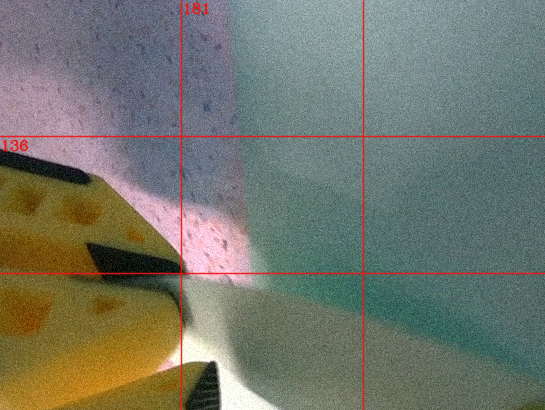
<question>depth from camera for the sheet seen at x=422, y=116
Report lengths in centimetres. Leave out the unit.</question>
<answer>8.3</answer>
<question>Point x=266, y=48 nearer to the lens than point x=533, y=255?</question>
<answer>No</answer>
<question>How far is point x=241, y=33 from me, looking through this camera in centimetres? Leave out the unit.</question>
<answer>11.6</answer>
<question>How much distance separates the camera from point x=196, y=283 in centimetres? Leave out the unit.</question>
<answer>9.5</answer>
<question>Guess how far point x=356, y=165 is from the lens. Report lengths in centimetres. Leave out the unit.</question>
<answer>9.6</answer>
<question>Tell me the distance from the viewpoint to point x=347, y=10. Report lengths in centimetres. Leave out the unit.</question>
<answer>9.1</answer>
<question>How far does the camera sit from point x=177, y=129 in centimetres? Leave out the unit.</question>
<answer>14.7</answer>
